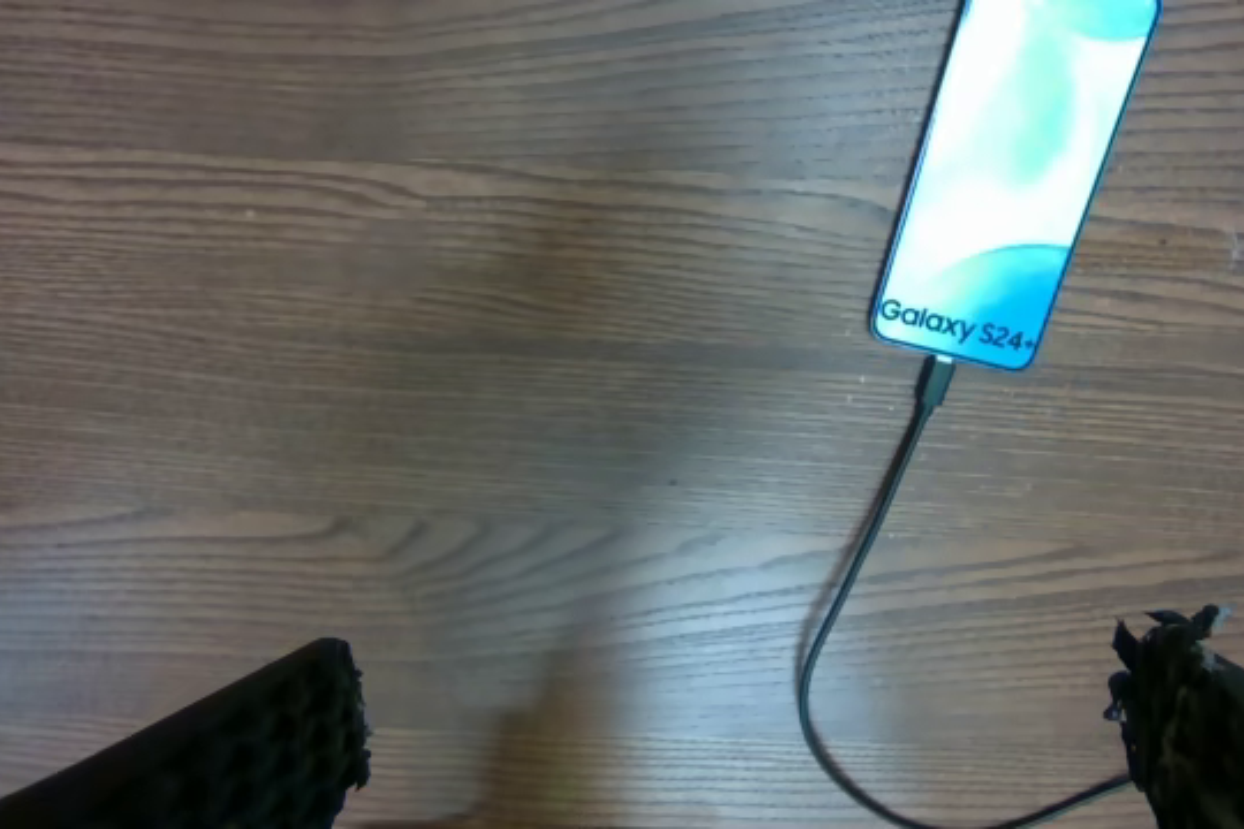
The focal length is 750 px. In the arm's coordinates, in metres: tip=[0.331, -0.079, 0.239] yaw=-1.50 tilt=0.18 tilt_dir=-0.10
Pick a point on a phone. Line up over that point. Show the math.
Phone: at (1047, 56)
Where the gripper would land: (703, 339)
Error right in the picture ≈ 0.135 m
Error up in the picture ≈ 0.117 m
Picture right, in the arm's axes = (cos(yaw), sin(yaw)) = (cos(-1.50), sin(-1.50)) = (0.071, -0.997)
Picture up, in the arm's axes = (-sin(yaw), cos(yaw)) = (0.997, 0.071)
Move = error right * picture right + error up * picture up = 0.135 * (0.071, -0.997) + 0.117 * (0.997, 0.071) = (0.126, -0.126) m
Goal = tip + move = (0.331, -0.079) + (0.126, -0.126) = (0.457, -0.205) m
Distance to move = sqrt(0.126^2 + (-0.126)^2) = 0.178 m
Lined up to begin with (within 0.02 m)? 0.178 >= 0.02, so no
